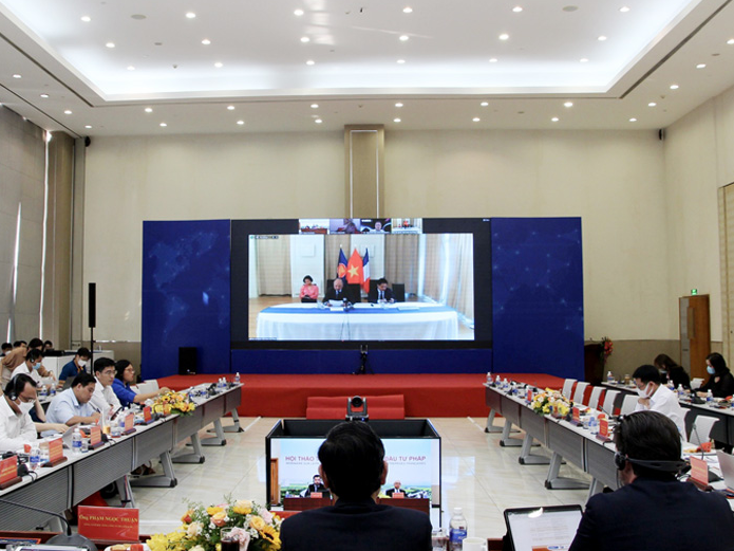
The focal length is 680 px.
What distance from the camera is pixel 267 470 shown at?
13.0 ft

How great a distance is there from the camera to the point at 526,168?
45.3 feet

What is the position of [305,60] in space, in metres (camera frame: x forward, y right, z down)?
(10.97, -1.00, -3.49)

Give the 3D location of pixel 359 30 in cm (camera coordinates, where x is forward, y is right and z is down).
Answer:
(973, -11, -352)

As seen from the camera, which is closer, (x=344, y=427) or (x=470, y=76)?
(x=344, y=427)

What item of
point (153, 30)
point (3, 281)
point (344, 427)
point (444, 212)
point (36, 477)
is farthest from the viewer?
point (444, 212)

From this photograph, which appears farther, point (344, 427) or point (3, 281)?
point (3, 281)

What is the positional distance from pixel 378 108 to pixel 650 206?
5.96 metres

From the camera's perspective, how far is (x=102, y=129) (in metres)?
13.2

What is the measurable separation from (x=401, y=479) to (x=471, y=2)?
692 cm

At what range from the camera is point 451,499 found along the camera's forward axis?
19.2 feet

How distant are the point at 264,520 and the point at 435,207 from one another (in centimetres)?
1152

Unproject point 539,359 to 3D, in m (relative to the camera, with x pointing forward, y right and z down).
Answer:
(12.02, 2.98, 1.45)

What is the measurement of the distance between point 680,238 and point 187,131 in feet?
32.3

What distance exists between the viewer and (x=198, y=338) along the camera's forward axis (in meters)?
11.9

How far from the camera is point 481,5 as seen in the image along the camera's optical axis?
899cm

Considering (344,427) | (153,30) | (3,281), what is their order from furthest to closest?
(3,281)
(153,30)
(344,427)

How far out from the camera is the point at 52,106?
38.2ft

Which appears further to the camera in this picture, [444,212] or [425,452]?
[444,212]

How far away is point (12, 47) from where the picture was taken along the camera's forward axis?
8986mm

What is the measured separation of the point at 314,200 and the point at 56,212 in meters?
5.14

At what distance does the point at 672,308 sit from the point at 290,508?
40.0 ft

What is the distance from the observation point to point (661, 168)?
13857 mm
